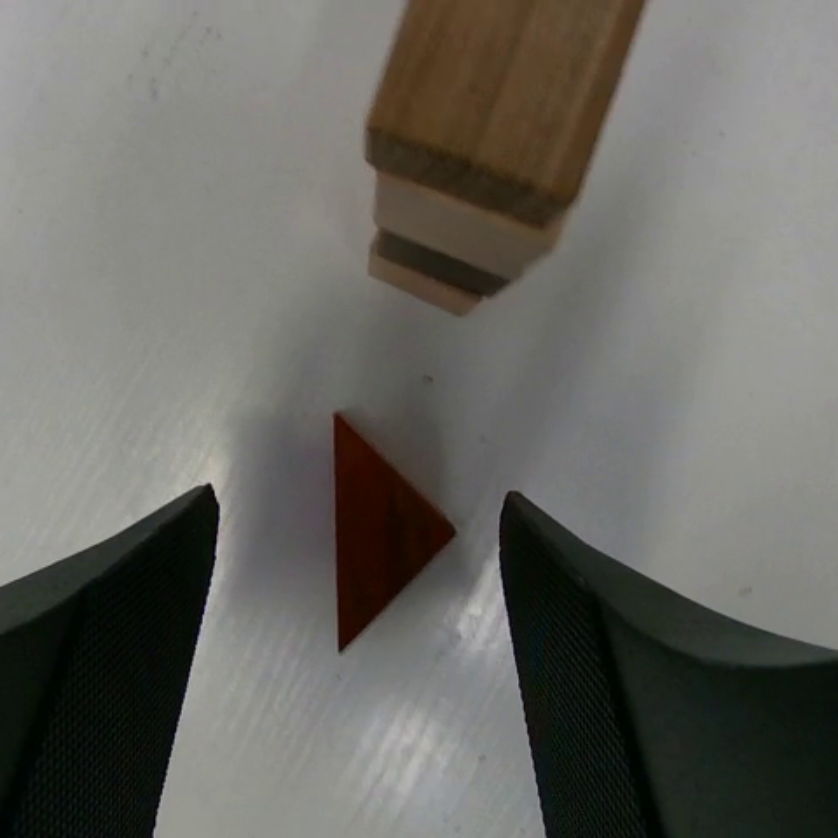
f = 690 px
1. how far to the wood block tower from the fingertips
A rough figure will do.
~85 millimeters
